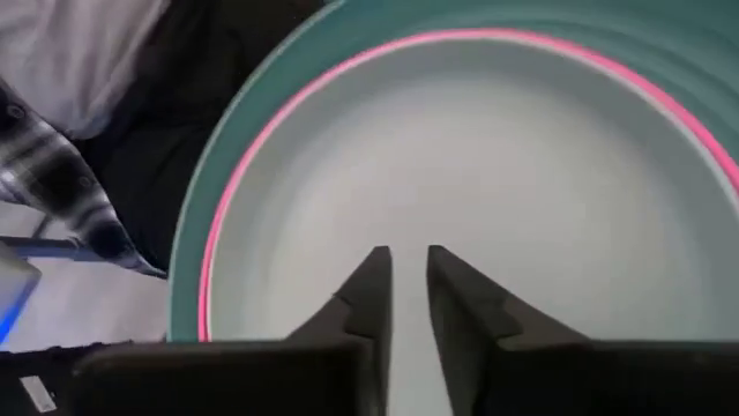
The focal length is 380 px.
| camera depth of the surface at 366,331 | 6.2 centimeters |
| the surface at 482,286 depth | 7.9 centimeters |
| range delta the surface at 442,302 minus the surface at 493,377 | 2.4 centimeters |
| the surface at 679,72 range from camera | 12.3 centimeters |
| d(the surface at 493,377, the surface at 482,286) | 2.1 centimeters |
| farther target (the surface at 453,361, the surface at 622,372) | the surface at 453,361 |
| the surface at 442,302 ↔ the surface at 622,372 distance | 5.1 centimeters |
